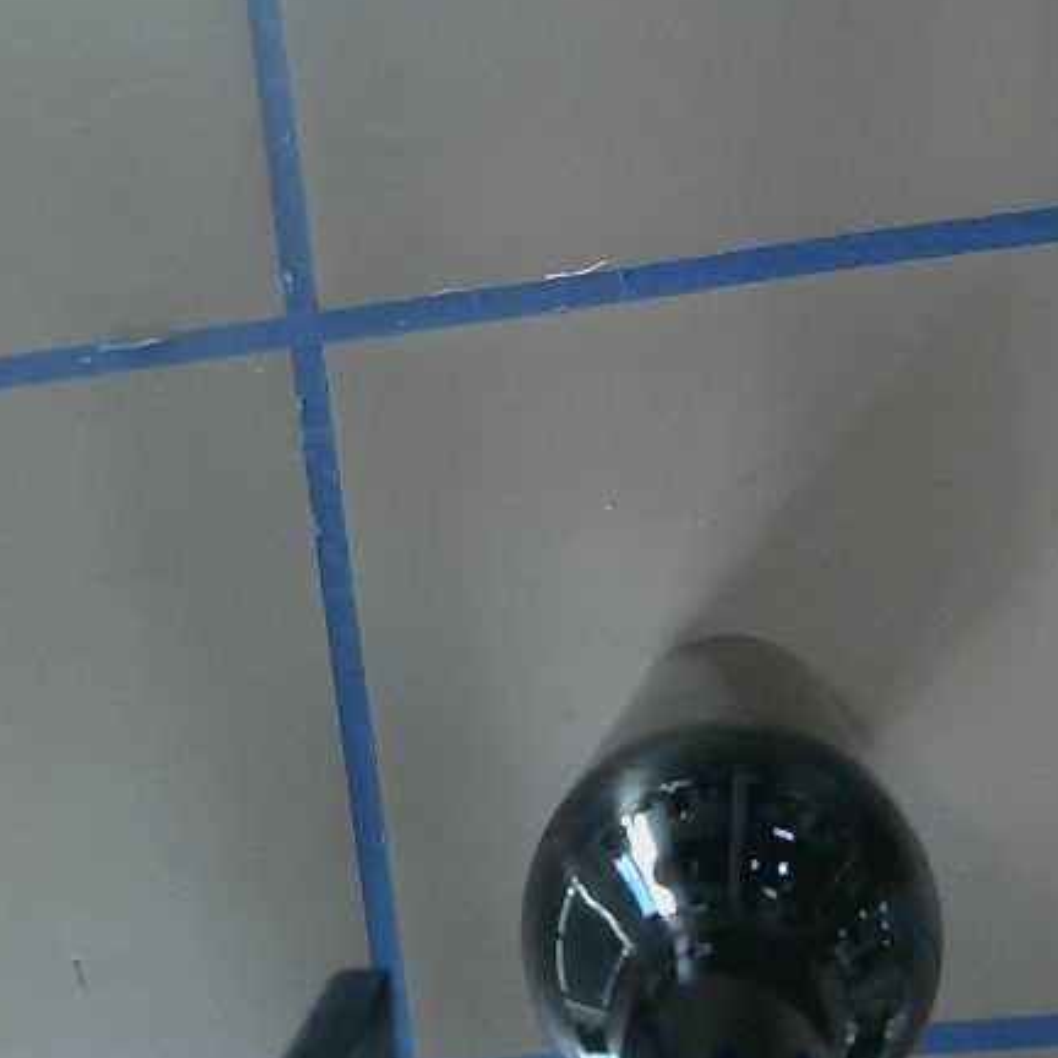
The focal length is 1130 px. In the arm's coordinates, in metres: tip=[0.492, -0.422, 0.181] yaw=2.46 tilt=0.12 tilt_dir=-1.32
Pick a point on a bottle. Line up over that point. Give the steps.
Bottle: at (728, 902)
Spot straight below the gripper: (730, 986)
Error right in the picture: about -0.001 m
Error up in the picture: about 0.008 m
Picture right, in the arm's axes = (cos(yaw), sin(yaw)) = (cos(2.46), sin(2.46)) = (-0.777, 0.630)
Picture up, in the arm's axes = (-sin(yaw), cos(yaw)) = (-0.630, -0.777)
Move = error right * picture right + error up * picture up = -0.001 * (-0.777, 0.630) + 0.008 * (-0.630, -0.777) = (-0.004, -0.007) m
Goal = tip + move = (0.492, -0.422) + (-0.004, -0.007) = (0.488, -0.429) m
Length of the move = sqrt((-0.004)^2 + (-0.007)^2) = 0.008 m
Lined up before moving (within 0.02 m)? 0.008 < 0.02, so yes
